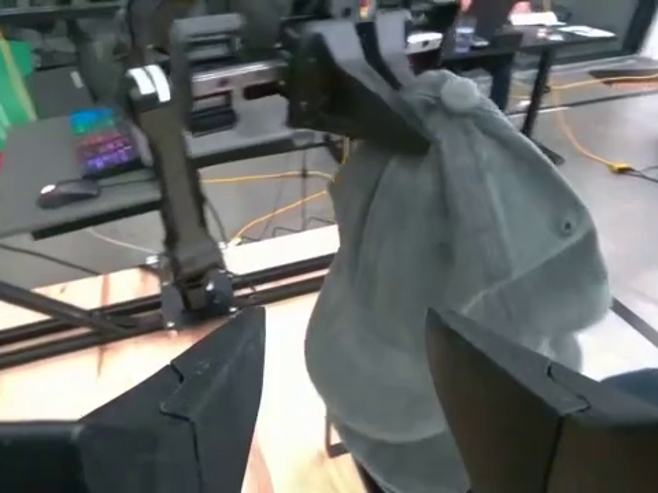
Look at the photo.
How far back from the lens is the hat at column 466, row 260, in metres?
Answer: around 0.212 metres
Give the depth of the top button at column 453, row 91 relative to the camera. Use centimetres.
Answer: around 20.5 centimetres
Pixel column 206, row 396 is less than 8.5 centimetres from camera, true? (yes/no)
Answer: yes
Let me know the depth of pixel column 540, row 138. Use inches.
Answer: around 124.8 inches
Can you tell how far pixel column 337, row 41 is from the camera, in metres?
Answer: around 0.220 metres
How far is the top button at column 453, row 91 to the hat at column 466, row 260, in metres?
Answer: around 0.078 metres
